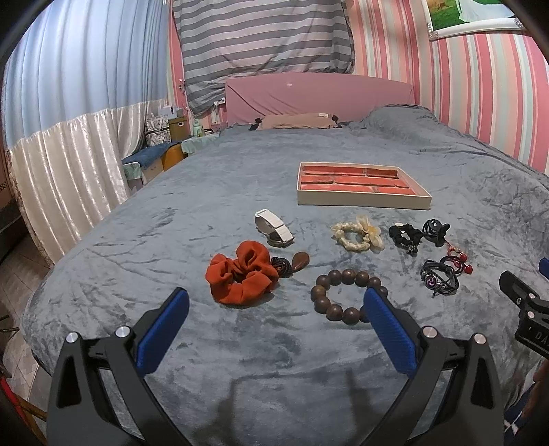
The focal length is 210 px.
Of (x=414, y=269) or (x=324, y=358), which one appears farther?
(x=414, y=269)

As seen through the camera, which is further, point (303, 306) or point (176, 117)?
point (176, 117)

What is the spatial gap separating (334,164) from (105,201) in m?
1.53

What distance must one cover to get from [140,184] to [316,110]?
176.8 cm

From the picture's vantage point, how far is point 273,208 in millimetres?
463

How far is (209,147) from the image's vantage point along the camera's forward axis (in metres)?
1.19

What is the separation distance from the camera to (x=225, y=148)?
3.508 feet

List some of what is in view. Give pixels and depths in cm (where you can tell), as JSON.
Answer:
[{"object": "pink headboard", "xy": [319, 92], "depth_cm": 174.5}, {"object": "brown pendant", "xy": [299, 262], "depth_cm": 31.0}, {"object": "orange scrunchie", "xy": [242, 272]}, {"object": "tan pillow", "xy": [295, 121], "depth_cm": 173.7}, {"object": "cream flower scrunchie", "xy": [357, 233], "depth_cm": 35.5}, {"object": "wooden bead bracelet", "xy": [343, 294]}]

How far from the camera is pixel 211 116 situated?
2.05m

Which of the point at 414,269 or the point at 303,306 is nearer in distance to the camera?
the point at 303,306

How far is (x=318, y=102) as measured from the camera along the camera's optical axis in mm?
1785

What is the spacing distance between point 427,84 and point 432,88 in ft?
0.38

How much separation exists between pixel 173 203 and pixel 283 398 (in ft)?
1.70

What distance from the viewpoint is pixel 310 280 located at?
0.28m

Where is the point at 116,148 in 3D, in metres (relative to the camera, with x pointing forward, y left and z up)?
(1.229, 1.250, 0.601)

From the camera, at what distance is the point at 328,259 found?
0.32m

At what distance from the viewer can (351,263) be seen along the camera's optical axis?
0.997ft

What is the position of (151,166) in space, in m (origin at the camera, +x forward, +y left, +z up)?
(1.641, 1.133, 0.537)
